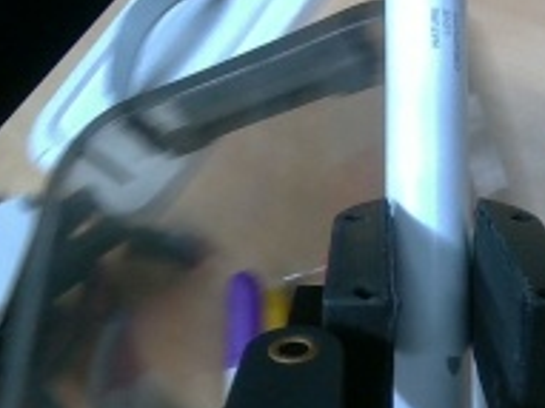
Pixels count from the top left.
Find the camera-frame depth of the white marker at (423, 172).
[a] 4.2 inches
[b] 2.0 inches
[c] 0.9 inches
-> a
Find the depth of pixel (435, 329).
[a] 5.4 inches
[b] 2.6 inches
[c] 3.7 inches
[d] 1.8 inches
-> c
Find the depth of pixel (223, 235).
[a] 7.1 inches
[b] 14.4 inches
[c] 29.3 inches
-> b
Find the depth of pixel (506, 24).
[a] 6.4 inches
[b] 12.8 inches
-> b
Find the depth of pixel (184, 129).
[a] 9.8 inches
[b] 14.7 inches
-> a
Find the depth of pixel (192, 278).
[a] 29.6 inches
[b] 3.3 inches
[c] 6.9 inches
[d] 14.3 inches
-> d
